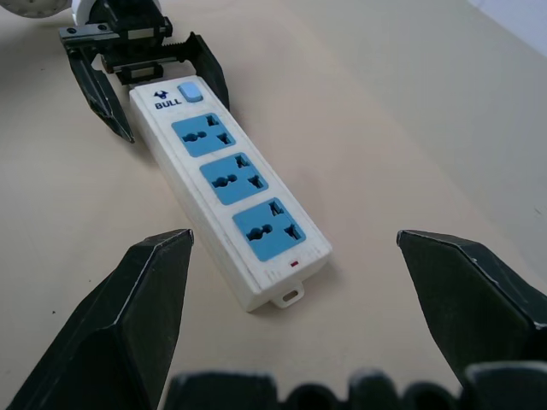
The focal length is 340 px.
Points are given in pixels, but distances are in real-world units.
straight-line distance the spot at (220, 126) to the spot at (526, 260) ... 250mm
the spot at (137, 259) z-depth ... 72mm
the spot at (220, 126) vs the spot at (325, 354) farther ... the spot at (220, 126)
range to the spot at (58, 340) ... 57mm
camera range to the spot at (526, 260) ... 255mm
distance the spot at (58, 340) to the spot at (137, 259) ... 21mm
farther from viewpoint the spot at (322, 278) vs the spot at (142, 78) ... the spot at (142, 78)
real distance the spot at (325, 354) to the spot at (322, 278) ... 47mm
